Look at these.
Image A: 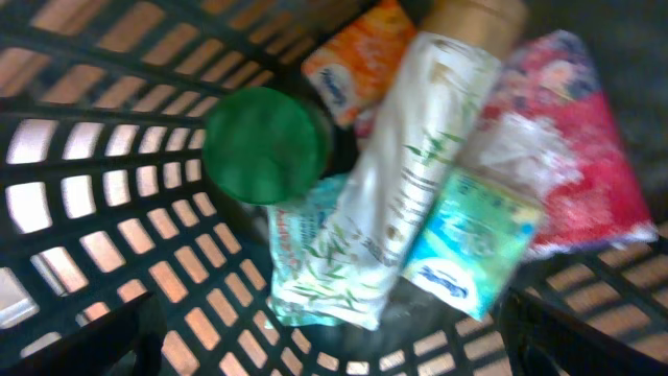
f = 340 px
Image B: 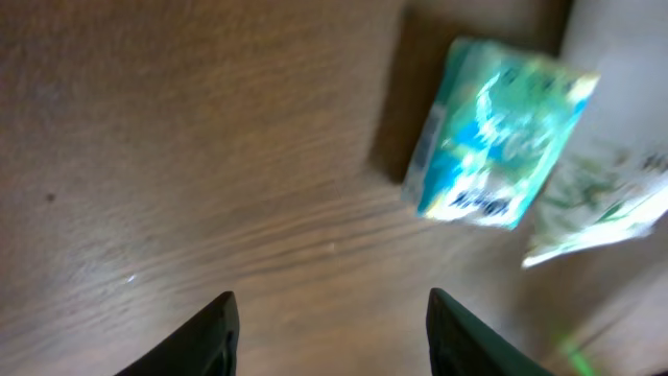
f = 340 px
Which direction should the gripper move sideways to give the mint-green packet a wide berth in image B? Left
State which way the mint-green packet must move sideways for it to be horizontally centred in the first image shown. Left
